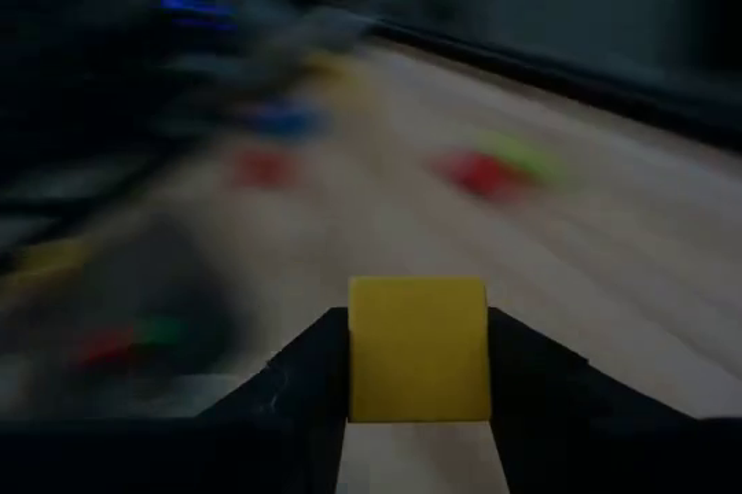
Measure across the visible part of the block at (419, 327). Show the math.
Actual span ≈ 2.9 cm
Edge pixels: (419, 277), (419, 420)
Span in the image = 420 − 277 = 143 px
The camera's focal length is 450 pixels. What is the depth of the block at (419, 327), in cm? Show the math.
Distance from the camera = focal length × actual span ÷ span in the image = 450 × 2.9 ÷ 143 = 9.1 cm
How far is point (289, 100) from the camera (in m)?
0.67
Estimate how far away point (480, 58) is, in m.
0.51
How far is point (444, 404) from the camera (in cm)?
8.8
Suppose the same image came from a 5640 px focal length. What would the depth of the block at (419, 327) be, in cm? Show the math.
Distance from the camera = focal length × actual span ÷ span in the image = 5640 × 2.9 ÷ 143 = 114.4 cm
